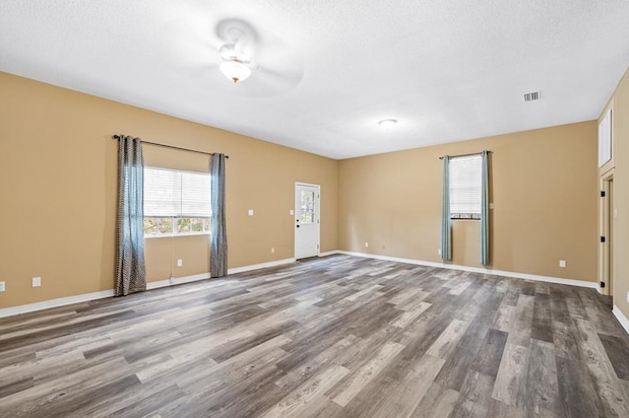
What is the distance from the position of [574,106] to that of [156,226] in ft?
23.3

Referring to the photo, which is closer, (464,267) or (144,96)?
(144,96)

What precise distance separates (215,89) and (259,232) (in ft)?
11.3

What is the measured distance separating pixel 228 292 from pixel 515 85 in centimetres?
513

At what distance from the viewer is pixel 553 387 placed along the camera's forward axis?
2.11 m

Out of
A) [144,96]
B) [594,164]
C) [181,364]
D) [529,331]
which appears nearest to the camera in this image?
[181,364]

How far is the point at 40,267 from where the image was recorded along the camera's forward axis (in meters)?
3.62

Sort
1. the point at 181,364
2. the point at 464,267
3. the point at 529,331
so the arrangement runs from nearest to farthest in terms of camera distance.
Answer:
the point at 181,364 → the point at 529,331 → the point at 464,267

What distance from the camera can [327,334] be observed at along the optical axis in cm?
296

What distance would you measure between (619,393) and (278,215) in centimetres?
591

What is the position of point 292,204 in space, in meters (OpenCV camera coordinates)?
(-0.60, -0.13, 7.25)

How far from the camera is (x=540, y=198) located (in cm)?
541

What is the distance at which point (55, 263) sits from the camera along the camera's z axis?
3733mm

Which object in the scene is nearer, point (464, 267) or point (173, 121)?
point (173, 121)

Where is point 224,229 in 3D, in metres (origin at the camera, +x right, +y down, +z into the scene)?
(-1.85, 0.42, 5.55)

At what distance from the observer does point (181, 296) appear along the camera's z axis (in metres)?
4.22

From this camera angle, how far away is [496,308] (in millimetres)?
3802

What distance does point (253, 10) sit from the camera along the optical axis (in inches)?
90.1

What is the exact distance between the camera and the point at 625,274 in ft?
10.6

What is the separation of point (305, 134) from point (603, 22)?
4503 millimetres

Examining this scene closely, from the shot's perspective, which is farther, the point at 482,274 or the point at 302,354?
the point at 482,274

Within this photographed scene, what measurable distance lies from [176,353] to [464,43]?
411cm

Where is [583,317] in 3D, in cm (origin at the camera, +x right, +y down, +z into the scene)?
(343, 138, 352)
